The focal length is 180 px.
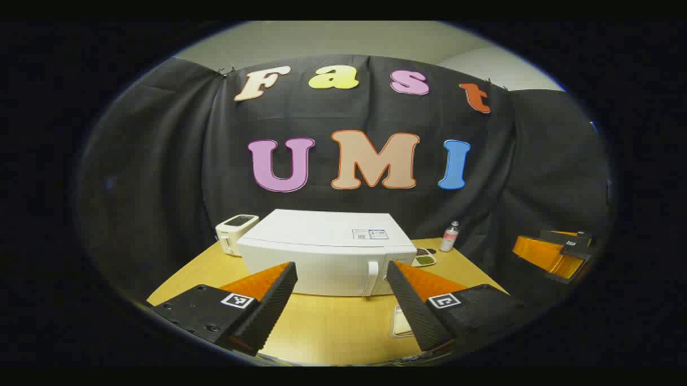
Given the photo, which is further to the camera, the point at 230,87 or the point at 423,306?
the point at 230,87

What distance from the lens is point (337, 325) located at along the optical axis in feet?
0.97

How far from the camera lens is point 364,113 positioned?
634 mm

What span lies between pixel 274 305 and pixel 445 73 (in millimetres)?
981

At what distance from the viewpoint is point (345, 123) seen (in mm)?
649

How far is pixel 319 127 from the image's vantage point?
2.166 feet

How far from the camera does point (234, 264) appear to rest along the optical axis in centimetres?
47.6

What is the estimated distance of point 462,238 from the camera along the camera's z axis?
706 millimetres

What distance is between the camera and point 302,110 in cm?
64.5

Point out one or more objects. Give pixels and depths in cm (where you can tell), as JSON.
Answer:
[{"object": "microwave oven", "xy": [320, 253]}, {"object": "worktop", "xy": [332, 329], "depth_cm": 28.3}, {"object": "small appliance", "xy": [236, 233], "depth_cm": 50.4}]

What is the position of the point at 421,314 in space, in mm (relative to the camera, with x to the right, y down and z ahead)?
(39, 68, 64)

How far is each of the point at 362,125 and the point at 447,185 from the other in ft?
1.47

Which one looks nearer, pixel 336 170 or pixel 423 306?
pixel 423 306

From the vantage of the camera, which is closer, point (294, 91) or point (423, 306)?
point (423, 306)

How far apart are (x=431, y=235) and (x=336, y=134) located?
0.65m

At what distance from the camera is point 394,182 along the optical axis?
0.69 meters

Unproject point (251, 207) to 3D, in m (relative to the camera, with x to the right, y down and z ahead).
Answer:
(-0.418, 0.074, 0.742)

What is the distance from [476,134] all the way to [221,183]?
119.8cm
